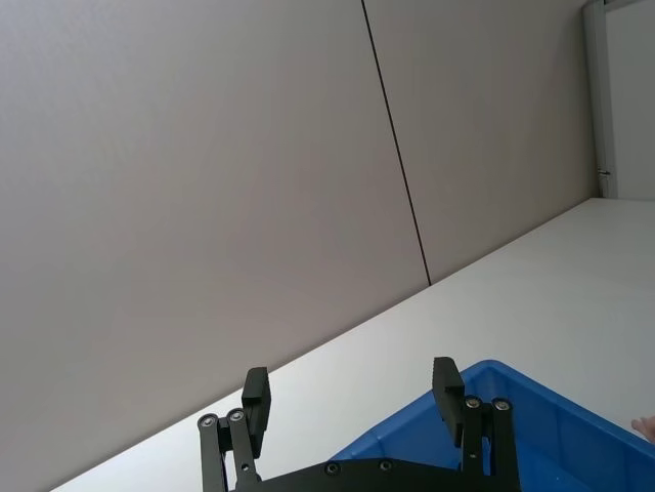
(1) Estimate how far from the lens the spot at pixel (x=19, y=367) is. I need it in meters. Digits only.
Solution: 0.416
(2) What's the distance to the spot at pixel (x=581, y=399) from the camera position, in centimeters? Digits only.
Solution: 36.6
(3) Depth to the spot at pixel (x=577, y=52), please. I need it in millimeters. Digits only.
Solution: 721
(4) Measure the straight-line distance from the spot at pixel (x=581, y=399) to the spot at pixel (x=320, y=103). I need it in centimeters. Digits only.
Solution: 43.9
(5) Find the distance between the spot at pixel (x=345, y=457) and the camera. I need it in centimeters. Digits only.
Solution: 28.8
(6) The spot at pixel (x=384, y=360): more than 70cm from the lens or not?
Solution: No.
